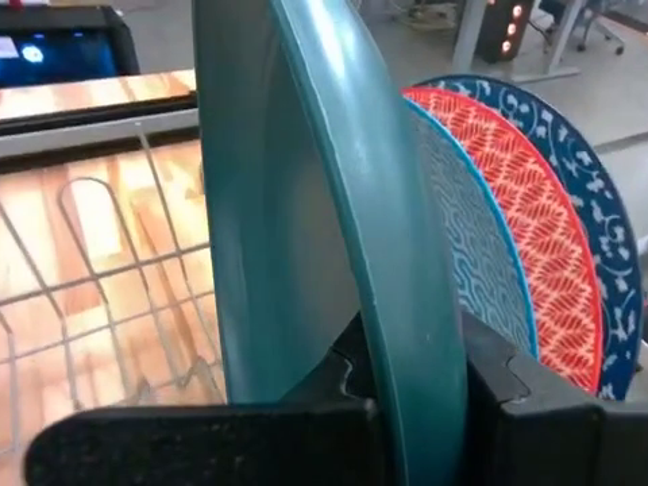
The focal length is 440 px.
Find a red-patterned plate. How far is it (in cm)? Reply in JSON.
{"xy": [532, 200], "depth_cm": 16.8}
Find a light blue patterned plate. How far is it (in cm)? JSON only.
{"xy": [488, 269], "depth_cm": 15.1}
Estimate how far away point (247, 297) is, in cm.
20.7
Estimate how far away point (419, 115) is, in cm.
16.0
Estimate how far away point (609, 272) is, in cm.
16.7
